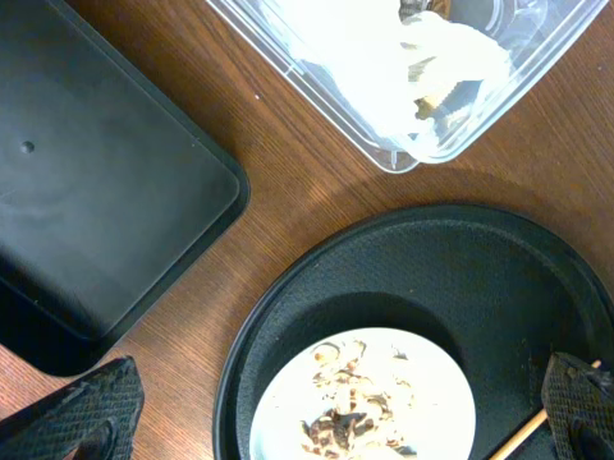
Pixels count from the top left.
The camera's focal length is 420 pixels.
The round black tray at (452, 272) remains still. In the picture, must the shallow black rectangular tray at (94, 192) travel down or up to get to it? down
Can you tell me which way the gripper should slide sideways to avoid the shallow black rectangular tray at (94, 192)? right
How should the gripper move sideways to line up with the round black tray at (452, 272): to the left or to the right? right
